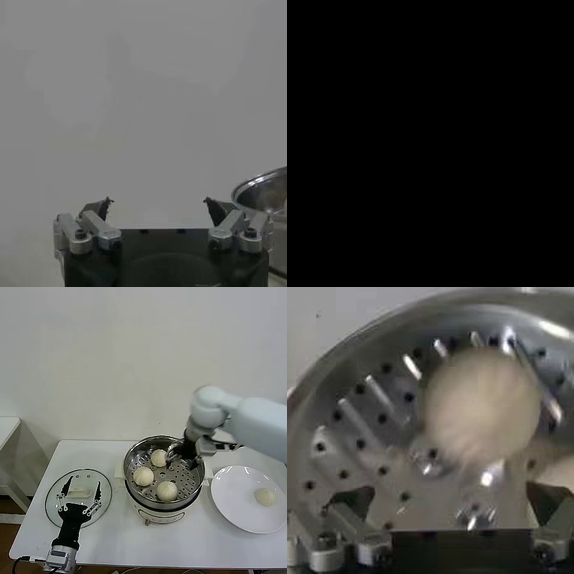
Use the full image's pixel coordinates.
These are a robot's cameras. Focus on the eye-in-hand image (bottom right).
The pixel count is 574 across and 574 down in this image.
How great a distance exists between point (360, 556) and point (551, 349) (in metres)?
0.197

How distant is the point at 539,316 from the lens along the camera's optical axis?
10.56 inches

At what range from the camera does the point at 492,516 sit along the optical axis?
0.306 metres

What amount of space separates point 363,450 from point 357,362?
62 millimetres

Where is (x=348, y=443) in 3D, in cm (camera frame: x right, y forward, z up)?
(-5.6, 28.7, -0.8)

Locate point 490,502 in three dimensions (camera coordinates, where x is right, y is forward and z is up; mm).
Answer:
(43, 303, -52)

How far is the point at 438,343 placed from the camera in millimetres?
276

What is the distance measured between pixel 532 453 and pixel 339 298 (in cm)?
24.1

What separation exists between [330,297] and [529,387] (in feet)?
0.788

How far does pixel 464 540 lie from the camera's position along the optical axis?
0.556ft

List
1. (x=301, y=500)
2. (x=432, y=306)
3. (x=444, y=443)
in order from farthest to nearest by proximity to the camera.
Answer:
(x=301, y=500) → (x=444, y=443) → (x=432, y=306)

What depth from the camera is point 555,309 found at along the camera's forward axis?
0.800ft

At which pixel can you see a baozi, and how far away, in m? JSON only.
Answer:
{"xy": [482, 403], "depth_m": 0.243}

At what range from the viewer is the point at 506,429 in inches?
9.80

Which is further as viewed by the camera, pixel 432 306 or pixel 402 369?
pixel 402 369

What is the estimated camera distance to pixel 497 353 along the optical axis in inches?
10.29

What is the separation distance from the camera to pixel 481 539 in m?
0.170

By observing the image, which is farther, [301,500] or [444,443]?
[301,500]
